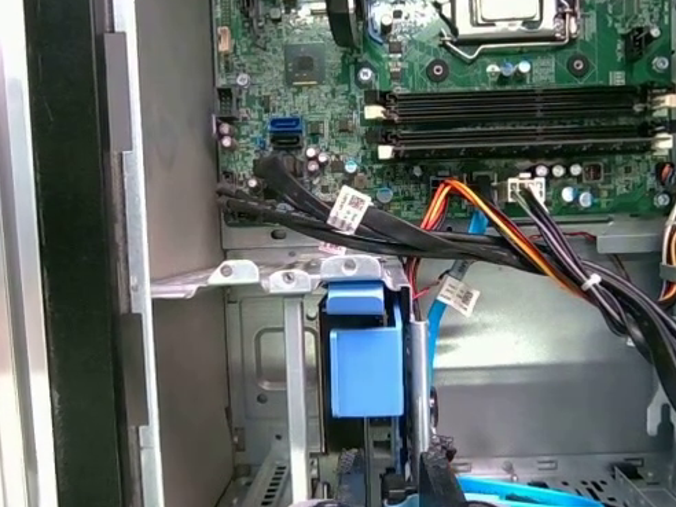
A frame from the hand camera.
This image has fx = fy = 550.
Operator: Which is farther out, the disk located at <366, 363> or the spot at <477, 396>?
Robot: The spot at <477, 396>
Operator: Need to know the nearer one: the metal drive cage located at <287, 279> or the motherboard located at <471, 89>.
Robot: The metal drive cage
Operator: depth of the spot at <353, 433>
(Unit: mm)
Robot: About 159 millimeters
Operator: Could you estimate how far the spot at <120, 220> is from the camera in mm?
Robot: About 149 millimeters
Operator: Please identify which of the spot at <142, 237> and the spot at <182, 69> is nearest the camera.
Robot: The spot at <142, 237>
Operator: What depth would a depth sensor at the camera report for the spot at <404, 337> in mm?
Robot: About 169 millimeters
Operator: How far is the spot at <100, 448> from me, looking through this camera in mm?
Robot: About 147 millimeters
